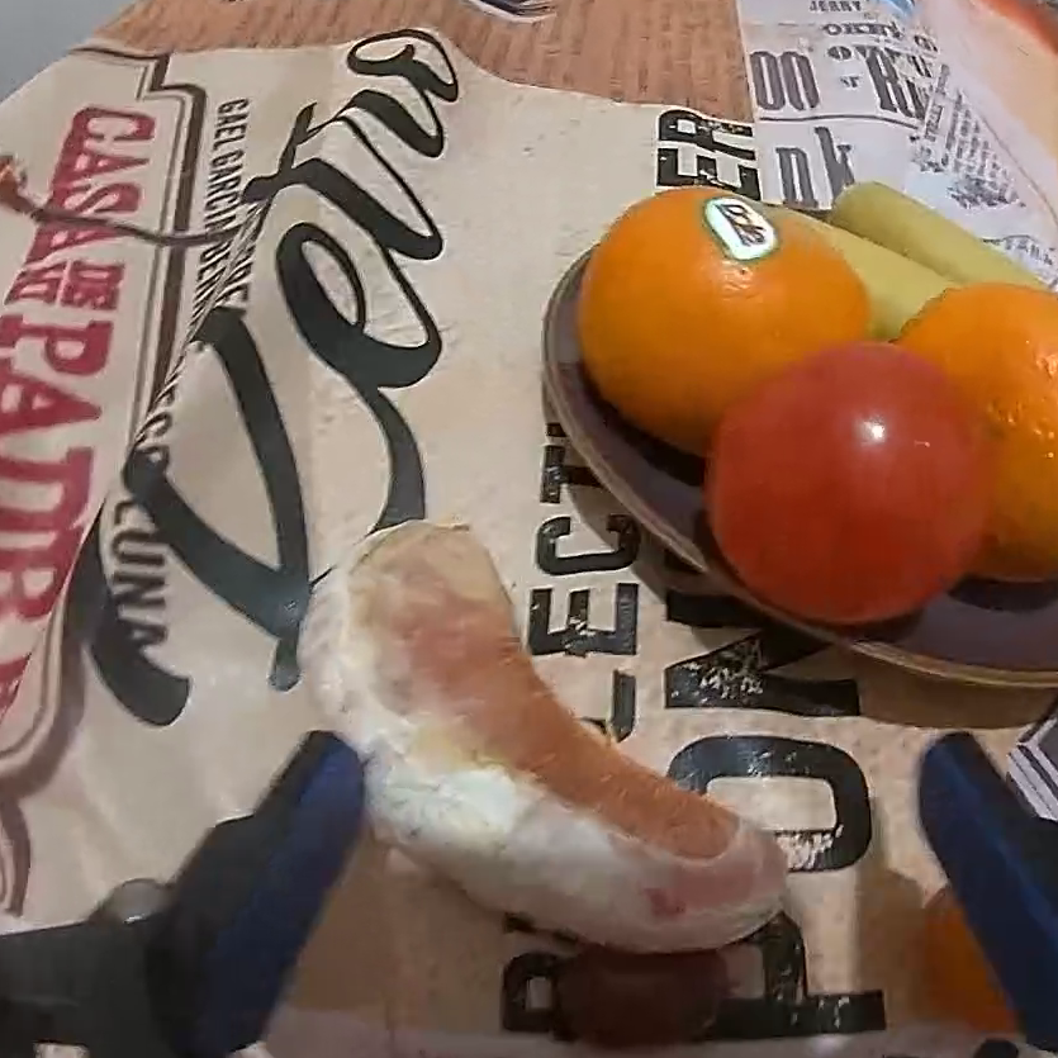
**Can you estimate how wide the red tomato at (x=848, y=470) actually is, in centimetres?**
The red tomato at (x=848, y=470): about 4.6 cm.

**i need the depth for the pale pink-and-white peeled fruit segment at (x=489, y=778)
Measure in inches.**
Approximately 4.5 in.

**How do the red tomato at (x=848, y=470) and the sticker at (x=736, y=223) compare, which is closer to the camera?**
The red tomato sits closer.

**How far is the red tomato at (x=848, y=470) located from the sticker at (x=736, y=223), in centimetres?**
Somewhere around 6.0 cm.

